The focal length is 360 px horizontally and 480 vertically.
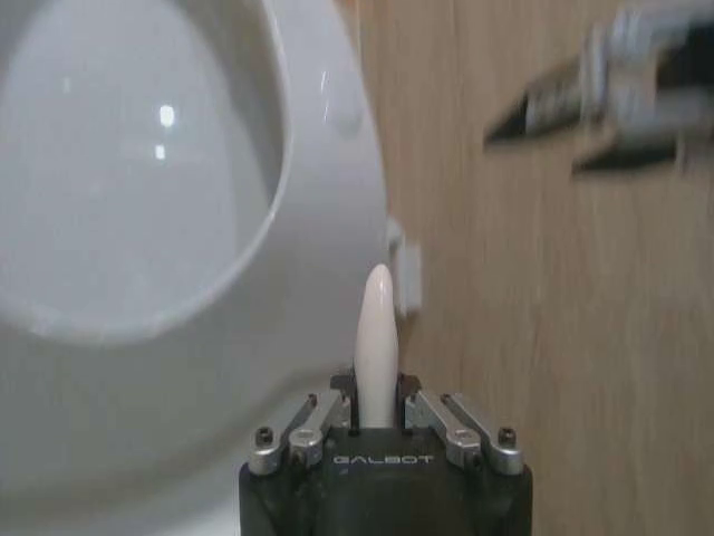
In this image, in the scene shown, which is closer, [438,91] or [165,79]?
[165,79]

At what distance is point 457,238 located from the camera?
1.949 ft

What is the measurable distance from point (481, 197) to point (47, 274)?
1.711ft

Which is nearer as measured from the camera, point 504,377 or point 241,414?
point 241,414

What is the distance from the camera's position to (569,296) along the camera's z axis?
45.7 cm

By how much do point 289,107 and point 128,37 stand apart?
149mm

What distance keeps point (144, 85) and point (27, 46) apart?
0.223 feet

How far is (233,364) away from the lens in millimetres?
225

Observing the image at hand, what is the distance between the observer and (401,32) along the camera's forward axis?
704 mm

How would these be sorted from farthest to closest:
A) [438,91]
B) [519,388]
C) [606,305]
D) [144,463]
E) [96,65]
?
[438,91] > [519,388] > [606,305] > [96,65] > [144,463]

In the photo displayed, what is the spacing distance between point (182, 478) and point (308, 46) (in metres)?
0.247

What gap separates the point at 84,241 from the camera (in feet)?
0.787

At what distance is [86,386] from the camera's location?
18.2 centimetres

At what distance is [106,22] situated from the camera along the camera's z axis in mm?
279

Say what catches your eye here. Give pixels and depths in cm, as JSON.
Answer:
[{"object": "toilet brush", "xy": [376, 346], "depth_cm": 17.3}]

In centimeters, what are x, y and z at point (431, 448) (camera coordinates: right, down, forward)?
(2.5, 4.4, 11.9)

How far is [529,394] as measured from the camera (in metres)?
0.499

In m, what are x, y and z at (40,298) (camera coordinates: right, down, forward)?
(-0.188, 0.012, 0.215)
